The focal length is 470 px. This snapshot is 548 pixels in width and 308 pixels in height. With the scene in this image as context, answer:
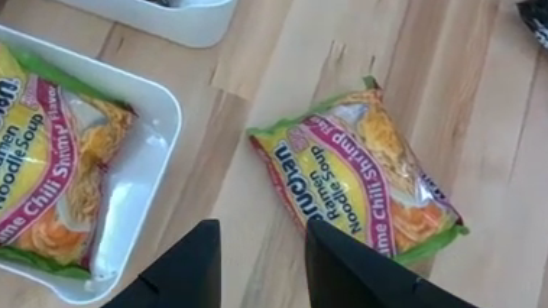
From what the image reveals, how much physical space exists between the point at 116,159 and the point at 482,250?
11.65 inches

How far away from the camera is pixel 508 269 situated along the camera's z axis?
390 millimetres

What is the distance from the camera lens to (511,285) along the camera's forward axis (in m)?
0.387

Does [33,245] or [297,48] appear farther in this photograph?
[297,48]

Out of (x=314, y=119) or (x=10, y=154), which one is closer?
(x=10, y=154)

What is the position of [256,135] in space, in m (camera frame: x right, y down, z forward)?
(-0.014, -0.014, 0.358)

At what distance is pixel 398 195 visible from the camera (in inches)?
13.55

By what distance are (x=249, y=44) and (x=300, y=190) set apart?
136 millimetres

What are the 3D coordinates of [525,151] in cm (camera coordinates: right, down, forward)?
(20.9, -0.2, 41.8)

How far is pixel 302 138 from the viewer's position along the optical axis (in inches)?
13.82

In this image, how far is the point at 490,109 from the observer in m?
0.422

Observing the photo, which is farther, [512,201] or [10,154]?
[512,201]

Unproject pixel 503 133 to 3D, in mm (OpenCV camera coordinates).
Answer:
(192, -17, 418)

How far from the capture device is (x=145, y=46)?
1.239 feet

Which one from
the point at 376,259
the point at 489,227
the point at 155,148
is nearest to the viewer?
the point at 376,259

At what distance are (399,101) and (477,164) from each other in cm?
8.1

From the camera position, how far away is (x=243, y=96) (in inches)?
15.12

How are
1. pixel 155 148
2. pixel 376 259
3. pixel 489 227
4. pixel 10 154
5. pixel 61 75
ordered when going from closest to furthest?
pixel 376 259 < pixel 10 154 < pixel 61 75 < pixel 155 148 < pixel 489 227

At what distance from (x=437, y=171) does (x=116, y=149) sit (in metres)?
0.256

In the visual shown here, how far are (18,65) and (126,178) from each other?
0.114 meters

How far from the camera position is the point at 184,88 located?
37.6 cm

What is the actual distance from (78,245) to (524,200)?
1.153 feet

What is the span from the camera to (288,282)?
1.164 feet
